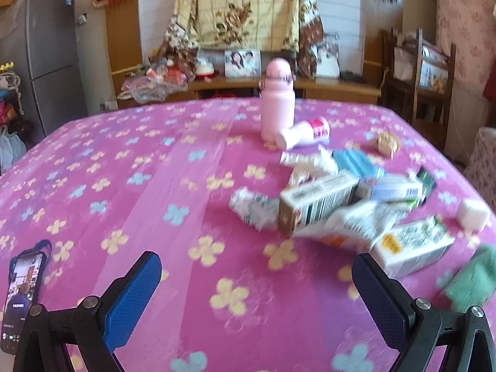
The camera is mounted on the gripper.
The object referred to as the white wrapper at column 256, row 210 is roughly 6.1cm long.
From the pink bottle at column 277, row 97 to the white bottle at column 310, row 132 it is 9.3cm.
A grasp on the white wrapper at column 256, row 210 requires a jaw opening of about 3.9cm.
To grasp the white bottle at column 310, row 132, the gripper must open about 4.7cm.
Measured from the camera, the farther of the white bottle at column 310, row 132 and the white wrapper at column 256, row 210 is the white bottle.
